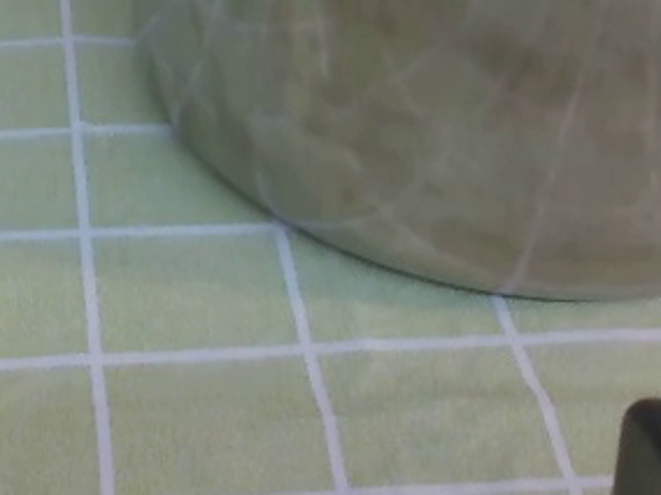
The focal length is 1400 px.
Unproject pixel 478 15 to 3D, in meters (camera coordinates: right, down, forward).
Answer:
(0.031, -0.049, 0.297)

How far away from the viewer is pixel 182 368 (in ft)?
1.083

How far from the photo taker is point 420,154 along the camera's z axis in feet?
1.083

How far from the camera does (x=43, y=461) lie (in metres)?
0.305

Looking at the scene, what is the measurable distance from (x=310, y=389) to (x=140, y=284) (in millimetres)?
51

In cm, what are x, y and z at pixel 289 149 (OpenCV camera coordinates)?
(-1.0, -2.4, 34.9)

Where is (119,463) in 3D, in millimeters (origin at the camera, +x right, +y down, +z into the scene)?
(-46, 47, 307)

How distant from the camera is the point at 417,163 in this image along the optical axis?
1.089 ft

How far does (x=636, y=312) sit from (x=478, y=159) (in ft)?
0.219

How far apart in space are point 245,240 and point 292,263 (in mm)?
14

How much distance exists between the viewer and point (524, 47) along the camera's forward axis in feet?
0.986

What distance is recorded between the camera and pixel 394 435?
32.4 cm

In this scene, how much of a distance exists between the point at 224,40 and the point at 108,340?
79mm

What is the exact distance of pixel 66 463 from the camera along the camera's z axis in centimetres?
30.5

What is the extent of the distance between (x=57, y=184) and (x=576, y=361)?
0.460ft

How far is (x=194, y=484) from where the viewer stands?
306mm

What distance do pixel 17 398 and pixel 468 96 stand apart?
122 millimetres

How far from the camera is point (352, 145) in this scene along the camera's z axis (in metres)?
0.336
